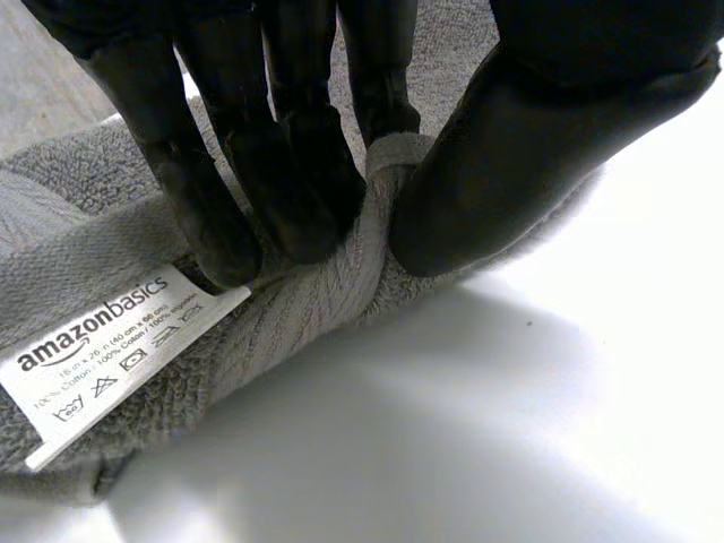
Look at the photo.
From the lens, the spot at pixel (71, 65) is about 568 mm away.
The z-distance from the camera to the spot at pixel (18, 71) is 533 mm.
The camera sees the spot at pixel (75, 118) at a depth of 584 mm.
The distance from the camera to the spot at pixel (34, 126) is 555 mm.
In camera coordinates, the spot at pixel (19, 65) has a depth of 532 mm.
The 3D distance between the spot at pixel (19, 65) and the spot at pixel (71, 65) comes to 55 mm.
